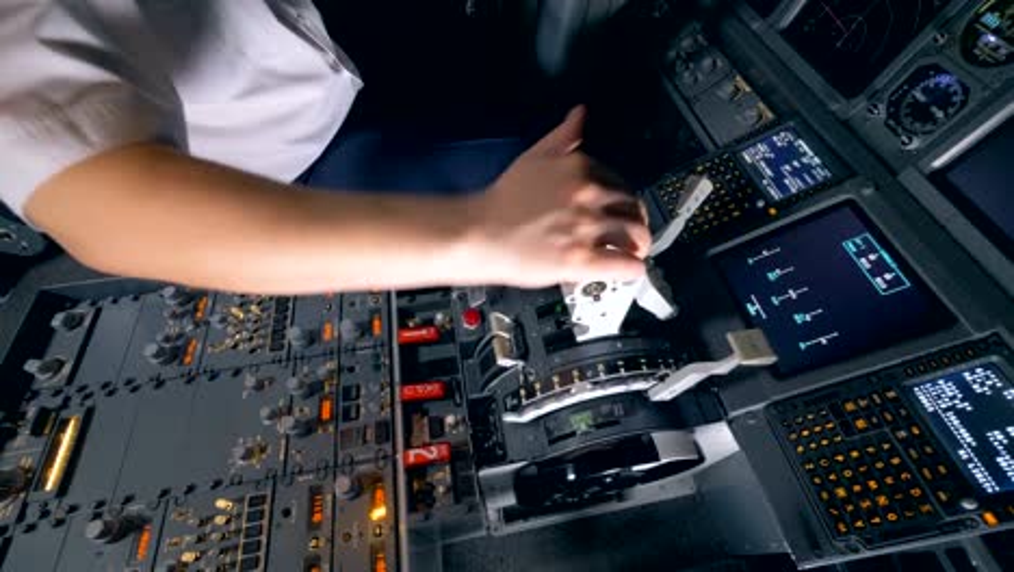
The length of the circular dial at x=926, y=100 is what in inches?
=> 2.8
